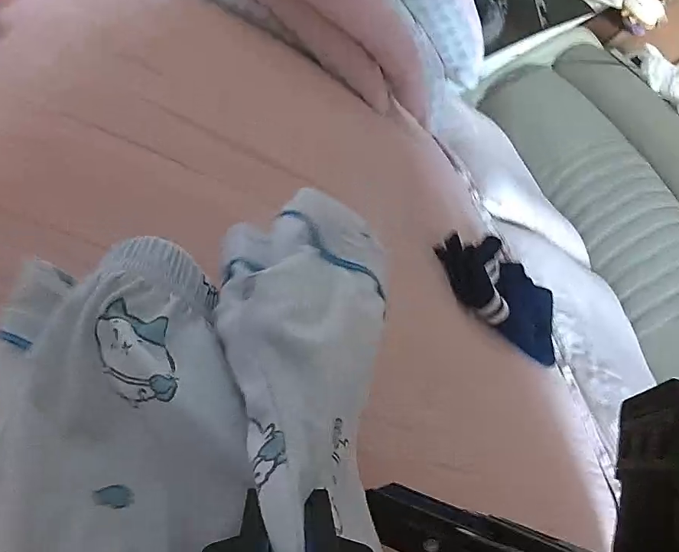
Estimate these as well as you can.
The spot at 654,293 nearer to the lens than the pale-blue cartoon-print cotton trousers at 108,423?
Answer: Nope
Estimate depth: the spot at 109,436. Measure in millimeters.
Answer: The spot at 109,436 lies at roughly 123 mm from the camera.
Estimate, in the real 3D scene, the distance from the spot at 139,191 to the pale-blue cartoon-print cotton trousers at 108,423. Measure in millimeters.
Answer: Measured in 3D, the distance from the spot at 139,191 to the pale-blue cartoon-print cotton trousers at 108,423 is 178 mm.
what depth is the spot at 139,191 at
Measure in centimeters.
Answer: The distance from the camera to the spot at 139,191 is 26.5 cm.
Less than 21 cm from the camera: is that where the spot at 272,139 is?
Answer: Nope
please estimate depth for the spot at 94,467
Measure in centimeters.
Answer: Looking through the camera, the spot at 94,467 is about 11.7 cm away.
